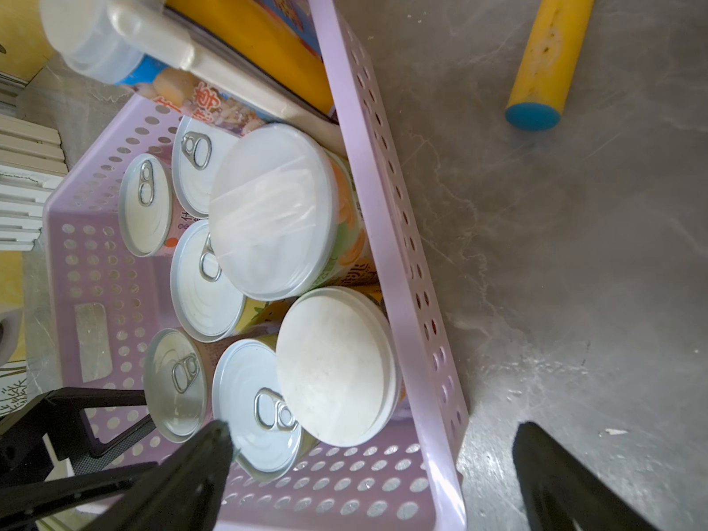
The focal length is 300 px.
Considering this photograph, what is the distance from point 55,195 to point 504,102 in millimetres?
387

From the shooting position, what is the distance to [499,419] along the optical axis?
168 mm

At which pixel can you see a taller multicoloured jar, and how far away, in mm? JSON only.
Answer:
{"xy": [190, 97], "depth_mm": 122}

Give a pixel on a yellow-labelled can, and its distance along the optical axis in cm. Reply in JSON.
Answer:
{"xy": [255, 414], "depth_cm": 17.9}

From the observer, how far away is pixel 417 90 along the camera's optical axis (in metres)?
0.20

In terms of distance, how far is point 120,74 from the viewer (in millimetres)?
104

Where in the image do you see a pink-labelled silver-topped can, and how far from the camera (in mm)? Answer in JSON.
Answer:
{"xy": [176, 386], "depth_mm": 228}

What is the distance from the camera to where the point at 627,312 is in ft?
0.46

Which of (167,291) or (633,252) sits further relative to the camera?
(167,291)

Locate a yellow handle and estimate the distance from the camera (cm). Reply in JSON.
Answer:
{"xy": [544, 59], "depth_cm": 14.1}

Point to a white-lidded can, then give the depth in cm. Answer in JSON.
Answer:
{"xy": [332, 368], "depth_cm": 13.6}

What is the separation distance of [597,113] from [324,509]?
22.8cm

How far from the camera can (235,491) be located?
18.4cm

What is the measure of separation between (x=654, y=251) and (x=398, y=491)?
159 mm

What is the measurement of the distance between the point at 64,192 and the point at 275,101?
27.8 centimetres

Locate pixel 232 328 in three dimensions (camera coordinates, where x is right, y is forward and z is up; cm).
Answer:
(-7.8, 19.5, -3.8)

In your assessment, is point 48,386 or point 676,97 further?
point 48,386

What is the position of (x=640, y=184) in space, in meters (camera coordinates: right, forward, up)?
(0.138, 0.139, 0.037)

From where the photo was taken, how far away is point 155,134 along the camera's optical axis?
0.783 ft

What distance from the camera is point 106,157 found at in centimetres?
25.1

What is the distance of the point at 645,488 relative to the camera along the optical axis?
0.14 metres
